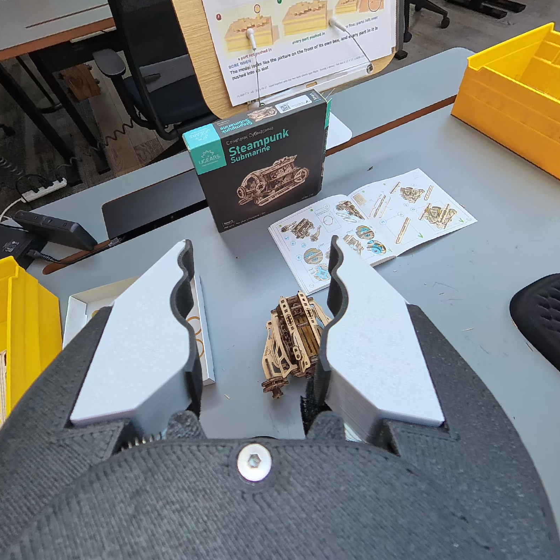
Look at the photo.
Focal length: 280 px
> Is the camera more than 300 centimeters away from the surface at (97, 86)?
No
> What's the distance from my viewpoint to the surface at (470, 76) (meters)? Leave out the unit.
0.523
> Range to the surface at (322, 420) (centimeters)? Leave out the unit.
6.3
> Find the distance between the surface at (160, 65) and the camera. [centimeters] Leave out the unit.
103.0
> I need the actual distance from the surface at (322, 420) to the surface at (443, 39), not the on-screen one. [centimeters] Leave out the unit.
317.9
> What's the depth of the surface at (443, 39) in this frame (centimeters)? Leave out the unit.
223.4
